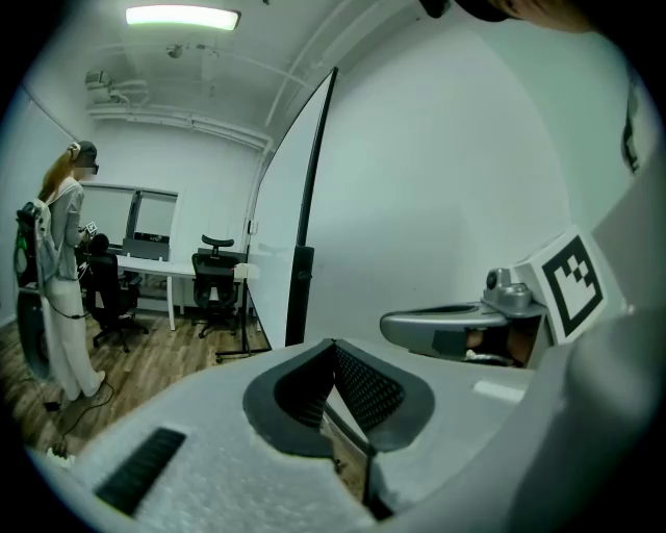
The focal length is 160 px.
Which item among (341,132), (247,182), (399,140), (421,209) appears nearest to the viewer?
(421,209)

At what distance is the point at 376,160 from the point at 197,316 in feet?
9.257

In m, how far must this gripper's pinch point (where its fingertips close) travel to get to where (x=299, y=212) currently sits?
0.277

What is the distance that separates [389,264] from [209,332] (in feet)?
7.194

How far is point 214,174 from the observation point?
6.293ft

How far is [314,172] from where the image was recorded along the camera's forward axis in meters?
0.309

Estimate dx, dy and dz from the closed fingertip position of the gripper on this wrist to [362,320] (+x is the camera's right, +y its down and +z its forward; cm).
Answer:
(14.7, 24.2, 70.3)

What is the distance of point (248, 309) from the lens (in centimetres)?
235.3

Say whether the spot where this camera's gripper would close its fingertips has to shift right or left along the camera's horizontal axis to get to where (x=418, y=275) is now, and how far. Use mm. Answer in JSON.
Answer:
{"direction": "right", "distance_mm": 343}

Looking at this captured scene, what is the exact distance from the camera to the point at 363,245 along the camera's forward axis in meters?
0.863

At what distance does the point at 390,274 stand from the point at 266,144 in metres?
2.904

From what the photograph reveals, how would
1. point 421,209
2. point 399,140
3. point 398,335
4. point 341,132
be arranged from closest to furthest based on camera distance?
point 398,335
point 421,209
point 399,140
point 341,132

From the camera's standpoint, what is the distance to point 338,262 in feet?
3.349

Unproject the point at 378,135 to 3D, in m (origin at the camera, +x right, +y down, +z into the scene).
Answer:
(0.290, -0.849, 0.835)

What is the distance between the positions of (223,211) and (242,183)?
0.576 metres

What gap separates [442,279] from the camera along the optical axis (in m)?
0.524

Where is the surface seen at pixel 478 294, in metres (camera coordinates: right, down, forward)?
(0.491, 0.098, 0.420)

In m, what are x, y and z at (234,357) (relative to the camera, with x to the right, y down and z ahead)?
(-1.020, 0.949, 1.323)

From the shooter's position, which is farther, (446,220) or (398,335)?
(446,220)

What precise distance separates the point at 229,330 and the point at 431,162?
2.555m

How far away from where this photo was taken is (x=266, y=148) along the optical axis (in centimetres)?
218.7

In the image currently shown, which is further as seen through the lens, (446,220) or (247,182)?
(247,182)

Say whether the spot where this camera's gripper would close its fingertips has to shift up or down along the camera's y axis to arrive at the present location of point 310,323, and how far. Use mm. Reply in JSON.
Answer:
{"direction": "down", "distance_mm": 418}

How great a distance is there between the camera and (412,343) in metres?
0.111

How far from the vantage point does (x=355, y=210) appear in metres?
0.943

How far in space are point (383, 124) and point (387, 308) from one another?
3.755ft

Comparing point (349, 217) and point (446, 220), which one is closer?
point (446, 220)
